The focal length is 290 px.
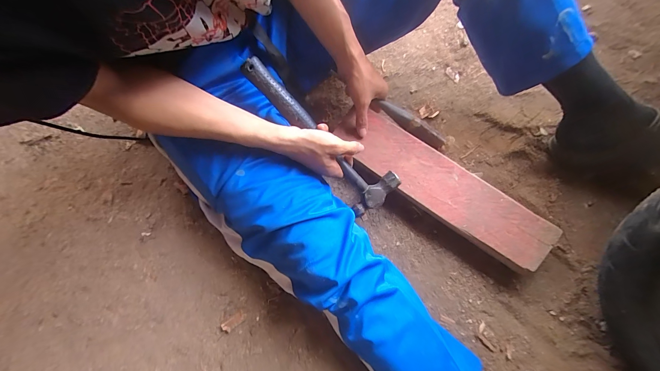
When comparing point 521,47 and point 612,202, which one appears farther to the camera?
point 612,202

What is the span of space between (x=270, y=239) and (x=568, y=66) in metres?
0.539

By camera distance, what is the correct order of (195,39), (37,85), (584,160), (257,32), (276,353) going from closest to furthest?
1. (37,85)
2. (195,39)
3. (257,32)
4. (276,353)
5. (584,160)

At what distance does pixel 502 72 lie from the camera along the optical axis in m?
0.528

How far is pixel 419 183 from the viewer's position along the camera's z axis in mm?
522

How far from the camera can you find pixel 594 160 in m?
0.548

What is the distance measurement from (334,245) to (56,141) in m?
0.595

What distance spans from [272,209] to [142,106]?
0.213 meters

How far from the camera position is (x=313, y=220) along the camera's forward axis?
42.7cm

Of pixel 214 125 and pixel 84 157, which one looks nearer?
pixel 214 125

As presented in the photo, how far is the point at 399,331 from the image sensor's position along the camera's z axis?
1.388ft

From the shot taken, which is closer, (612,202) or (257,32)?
(257,32)

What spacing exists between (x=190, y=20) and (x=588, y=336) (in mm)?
757

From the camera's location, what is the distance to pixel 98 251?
0.537 m

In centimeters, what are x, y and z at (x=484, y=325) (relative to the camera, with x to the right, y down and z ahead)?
(26.5, 24.0, 50.4)

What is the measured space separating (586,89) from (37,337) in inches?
40.76

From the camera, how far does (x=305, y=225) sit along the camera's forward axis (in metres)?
0.422

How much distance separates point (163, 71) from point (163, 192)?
27.0cm

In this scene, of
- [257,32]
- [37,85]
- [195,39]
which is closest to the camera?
[37,85]

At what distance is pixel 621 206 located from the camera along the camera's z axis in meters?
0.558

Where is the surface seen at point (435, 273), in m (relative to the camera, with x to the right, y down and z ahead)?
(0.191, 0.159, 0.531)

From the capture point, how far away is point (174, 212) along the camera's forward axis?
0.558 meters

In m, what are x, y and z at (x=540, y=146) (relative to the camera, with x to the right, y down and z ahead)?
(0.421, -0.079, 0.589)
